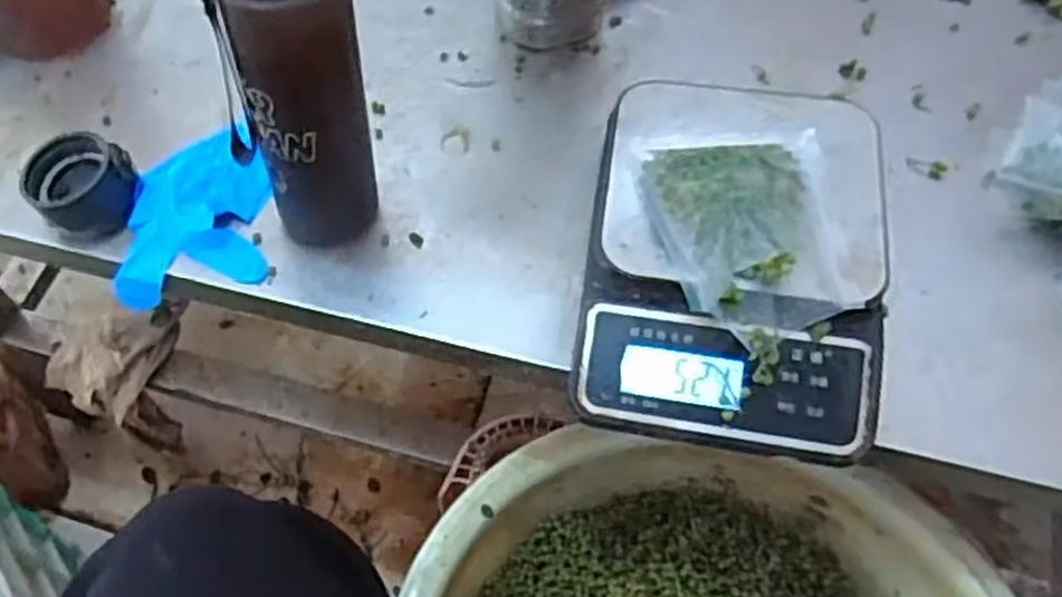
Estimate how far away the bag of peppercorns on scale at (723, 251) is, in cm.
43.5
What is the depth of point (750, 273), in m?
0.443
